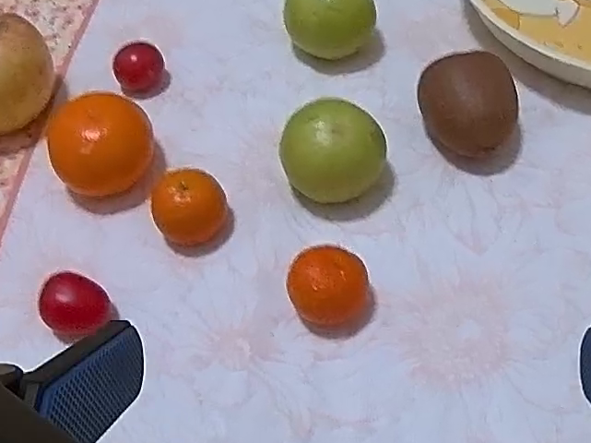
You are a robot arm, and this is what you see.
the kiwi at 466,94 how wide
Measure in cm. -> 5.1 centimeters
Which would the camera see as farther away: the kiwi at 466,94 or the small red tomato at 72,303? -> The kiwi
how far is it the kiwi at 466,94 to the small red tomato at 72,303
Measure in cm. -> 22.1 centimeters
